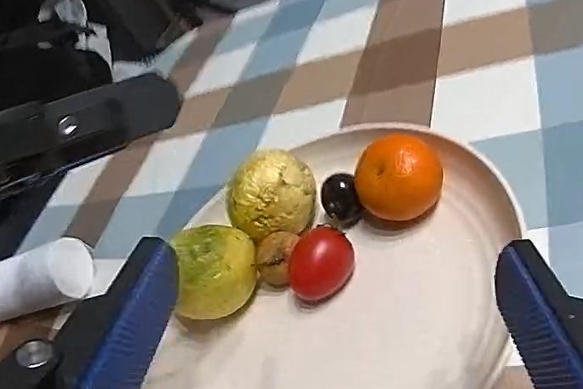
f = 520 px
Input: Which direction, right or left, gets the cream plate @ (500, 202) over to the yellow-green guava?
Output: left
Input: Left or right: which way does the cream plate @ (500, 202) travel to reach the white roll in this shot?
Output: left
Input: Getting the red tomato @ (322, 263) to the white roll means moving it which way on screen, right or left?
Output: left
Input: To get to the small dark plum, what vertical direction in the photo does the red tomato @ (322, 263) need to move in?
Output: up
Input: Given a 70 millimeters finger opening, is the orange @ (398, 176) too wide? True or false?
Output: false
